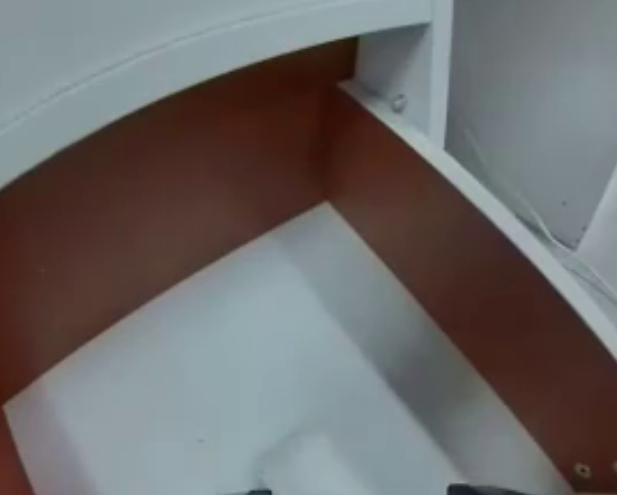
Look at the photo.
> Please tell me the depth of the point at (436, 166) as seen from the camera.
6.2 in.
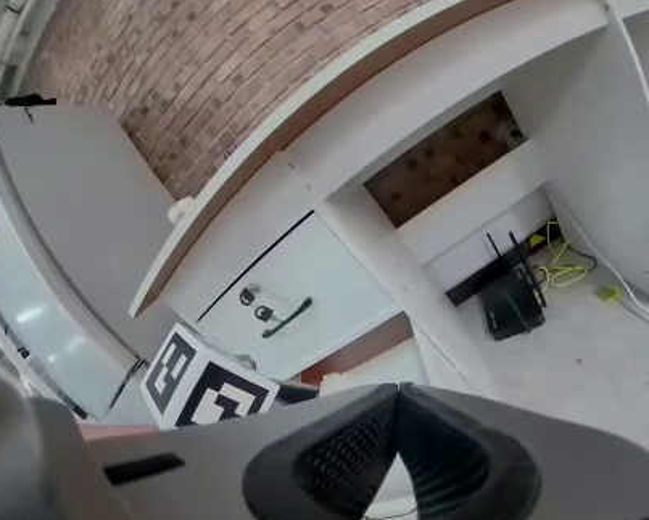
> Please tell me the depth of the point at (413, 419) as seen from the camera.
3.3 in.
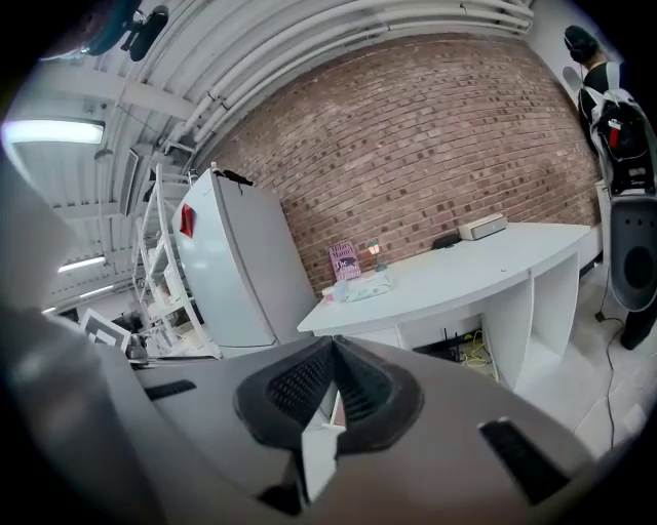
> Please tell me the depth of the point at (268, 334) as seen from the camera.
23.6 in.
